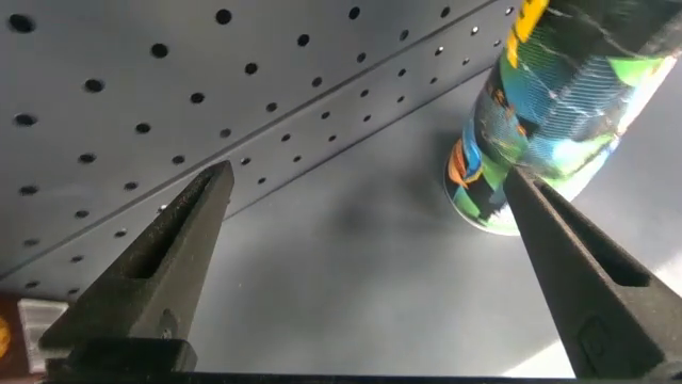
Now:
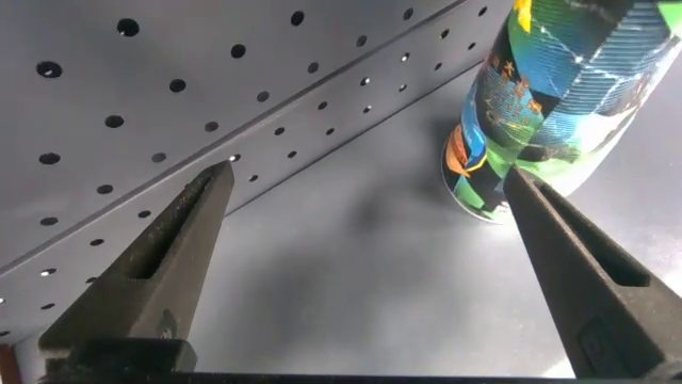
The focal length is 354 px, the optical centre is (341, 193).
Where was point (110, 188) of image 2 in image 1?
[135, 185]
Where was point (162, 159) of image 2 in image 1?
[181, 161]
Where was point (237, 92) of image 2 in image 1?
[249, 103]
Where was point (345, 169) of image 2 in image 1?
[346, 173]
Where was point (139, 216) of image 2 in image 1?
[158, 210]
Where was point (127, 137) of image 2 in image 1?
[152, 140]
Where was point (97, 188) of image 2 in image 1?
[124, 184]
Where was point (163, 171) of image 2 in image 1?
[181, 171]
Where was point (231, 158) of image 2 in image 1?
[241, 161]
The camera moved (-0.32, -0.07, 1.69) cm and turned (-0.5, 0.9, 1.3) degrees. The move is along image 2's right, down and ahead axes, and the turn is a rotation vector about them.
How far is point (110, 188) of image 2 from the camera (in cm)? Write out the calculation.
Same point in image 1: (135, 185)
Lens distortion: small
With the camera's turn undone = (135, 185) rotated by (0.5, -0.9, -1.3) degrees = (127, 187)
Parallax in x = 127 − 110 = 17 px
Pixels from centre = 127 − 341 = -214 px
Depth = (focal length × move right − pixels from centre × move ahead) ÷ parallax = (354 × (-0.32) − (-214) × 1.69) ÷ 17 = (-113.28 − (-361.66)) ÷ 17 = 248.38 ÷ 17 = 14.6 cm
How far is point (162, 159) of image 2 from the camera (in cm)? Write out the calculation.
Same point in image 1: (181, 161)
Lens distortion: small
With the camera's turn undone = (181, 161) rotated by (0.5, -0.9, -1.3) degrees = (173, 161)
Parallax in x = 173 − 162 = 11 px
Pixels from centre = 173 − 341 = -168 px
Depth = (focal length × move right − pixels from centre × move ahead) ÷ parallax = (354 × (-0.32) − (-168) × 1.69) ÷ 11 = (-113.28 − (-283.92)) ÷ 11 = 170.64 ÷ 11 = 15.5 cm
